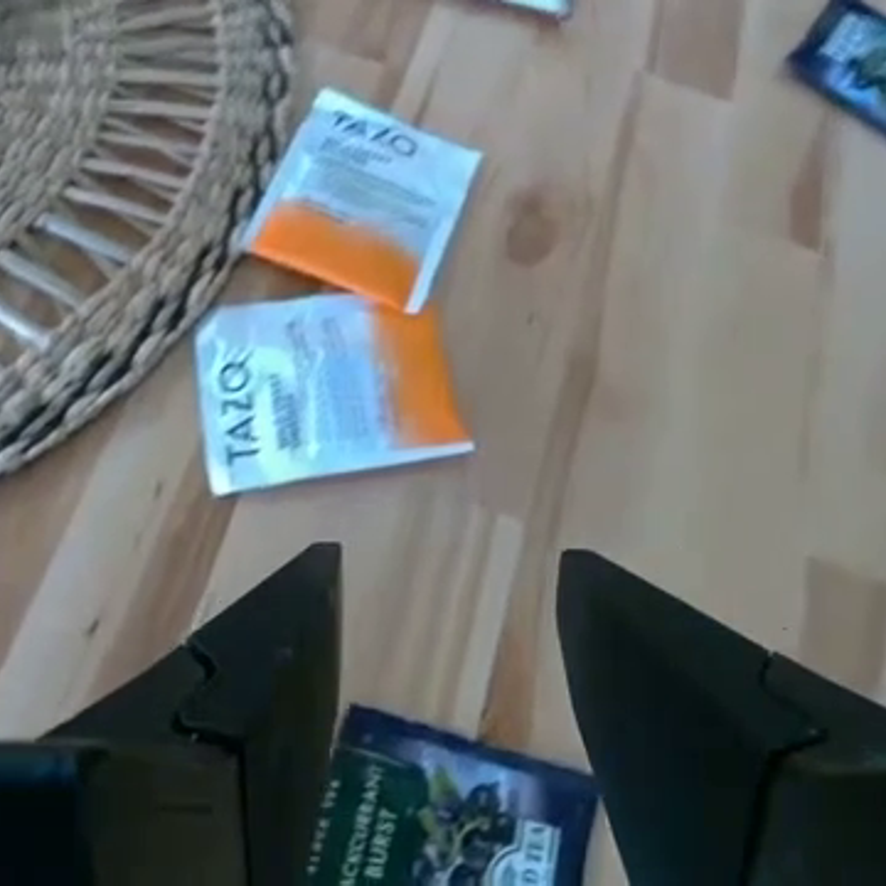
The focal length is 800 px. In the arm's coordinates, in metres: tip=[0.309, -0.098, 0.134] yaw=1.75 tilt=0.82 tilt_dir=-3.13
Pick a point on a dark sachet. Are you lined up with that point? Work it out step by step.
Dark sachet: at (429, 825)
Going straight down, the gripper lands at: (354, 716)
Error right in the picture: about 0.021 m
Error up in the picture: about -0.028 m
Picture right, in the arm's axes = (cos(yaw), sin(yaw)) = (cos(1.75), sin(1.75)) = (-0.178, 0.984)
Picture up, in the arm's axes = (-sin(yaw), cos(yaw)) = (-0.984, -0.178)
Move = error right * picture right + error up * picture up = 0.021 * (-0.178, 0.984) + (-0.028) * (-0.984, -0.178) = (0.024, 0.026) m
New position = tip + move = (0.309, -0.098) + (0.024, 0.026) = (0.333, -0.072) m
Distance to move = sqrt(0.024^2 + 0.026^2) = 0.035 m
Lined up (within 0.02 m)? 0.035 >= 0.02, so no
